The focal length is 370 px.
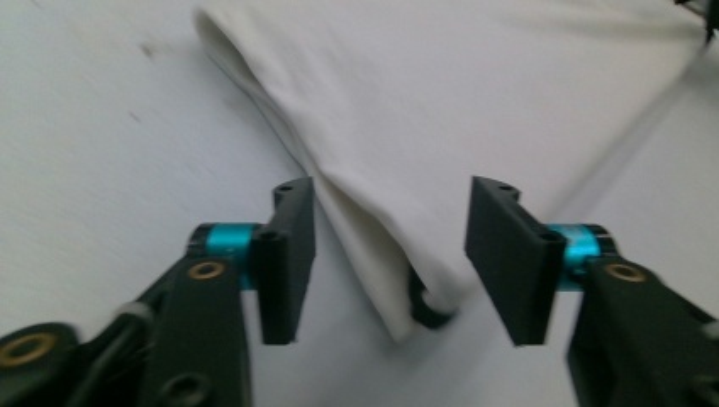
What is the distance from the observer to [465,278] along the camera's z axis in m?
0.12

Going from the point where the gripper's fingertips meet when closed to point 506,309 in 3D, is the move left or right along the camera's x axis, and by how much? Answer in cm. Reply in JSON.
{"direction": "right", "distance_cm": 2.4}

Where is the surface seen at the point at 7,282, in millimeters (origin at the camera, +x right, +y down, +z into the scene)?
(-101, 23, 105)

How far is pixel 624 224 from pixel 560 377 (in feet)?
0.31

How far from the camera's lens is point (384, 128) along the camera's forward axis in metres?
0.17

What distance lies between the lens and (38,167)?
127mm

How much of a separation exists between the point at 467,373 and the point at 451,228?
0.05 metres

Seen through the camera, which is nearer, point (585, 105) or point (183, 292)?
point (183, 292)

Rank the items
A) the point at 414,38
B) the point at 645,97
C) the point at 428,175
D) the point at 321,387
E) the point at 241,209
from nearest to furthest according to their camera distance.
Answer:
the point at 321,387 → the point at 241,209 → the point at 428,175 → the point at 414,38 → the point at 645,97

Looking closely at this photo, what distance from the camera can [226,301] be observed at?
0.06 m

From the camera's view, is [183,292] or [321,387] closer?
[183,292]

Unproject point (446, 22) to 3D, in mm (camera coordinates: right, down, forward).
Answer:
(59, -123, 249)

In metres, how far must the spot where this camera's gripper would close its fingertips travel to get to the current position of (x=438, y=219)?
0.04

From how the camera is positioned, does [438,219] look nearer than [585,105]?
Yes

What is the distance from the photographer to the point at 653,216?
18.7 centimetres

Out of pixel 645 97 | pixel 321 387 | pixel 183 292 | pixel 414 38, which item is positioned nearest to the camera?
pixel 183 292

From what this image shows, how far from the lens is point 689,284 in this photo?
0.544ft

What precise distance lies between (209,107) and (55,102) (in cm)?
5.7

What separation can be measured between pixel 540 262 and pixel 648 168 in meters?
0.19

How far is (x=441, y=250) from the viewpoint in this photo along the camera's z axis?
123 mm

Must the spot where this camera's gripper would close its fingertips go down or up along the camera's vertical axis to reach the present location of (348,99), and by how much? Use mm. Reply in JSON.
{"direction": "up", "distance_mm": 52}

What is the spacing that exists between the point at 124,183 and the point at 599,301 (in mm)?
145

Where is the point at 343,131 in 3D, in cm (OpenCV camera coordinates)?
(-0.7, -3.2, 16.2)

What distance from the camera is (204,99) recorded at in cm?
16.3

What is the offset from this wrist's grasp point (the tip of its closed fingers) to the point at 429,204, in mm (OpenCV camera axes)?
(19, -2, 38)

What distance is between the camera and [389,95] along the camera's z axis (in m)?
0.19

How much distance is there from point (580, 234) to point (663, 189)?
172mm
